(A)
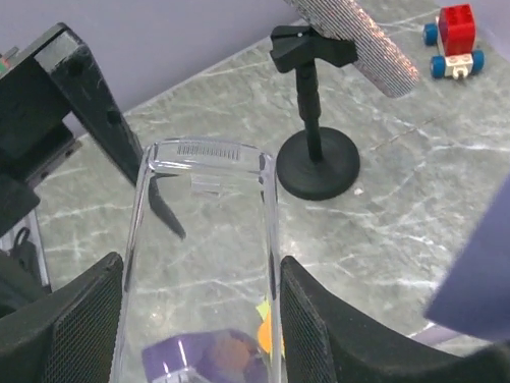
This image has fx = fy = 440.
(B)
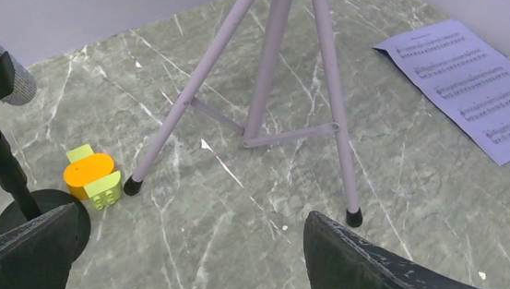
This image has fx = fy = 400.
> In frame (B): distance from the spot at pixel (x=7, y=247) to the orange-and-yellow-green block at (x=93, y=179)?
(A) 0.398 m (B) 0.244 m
(A)
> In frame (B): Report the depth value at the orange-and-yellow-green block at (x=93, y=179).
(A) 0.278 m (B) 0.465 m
(B)
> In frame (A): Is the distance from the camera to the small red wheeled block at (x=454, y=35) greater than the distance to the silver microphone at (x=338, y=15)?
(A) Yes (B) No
(A)
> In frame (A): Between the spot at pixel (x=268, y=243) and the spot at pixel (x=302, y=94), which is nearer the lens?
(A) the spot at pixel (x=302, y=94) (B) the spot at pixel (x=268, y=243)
(B)
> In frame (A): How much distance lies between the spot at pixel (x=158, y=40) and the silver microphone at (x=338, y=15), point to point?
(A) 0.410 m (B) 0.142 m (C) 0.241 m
(A)
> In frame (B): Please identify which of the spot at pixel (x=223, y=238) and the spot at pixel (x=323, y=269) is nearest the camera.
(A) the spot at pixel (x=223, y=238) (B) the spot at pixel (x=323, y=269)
(B)
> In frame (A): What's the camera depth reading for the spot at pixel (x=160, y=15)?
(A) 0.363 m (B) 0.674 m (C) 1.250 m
(B)
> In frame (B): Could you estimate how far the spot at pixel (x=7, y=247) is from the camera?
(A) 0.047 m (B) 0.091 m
(B)
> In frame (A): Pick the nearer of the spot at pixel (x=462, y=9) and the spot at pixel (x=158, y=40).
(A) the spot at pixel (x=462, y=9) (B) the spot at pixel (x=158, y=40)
(A)
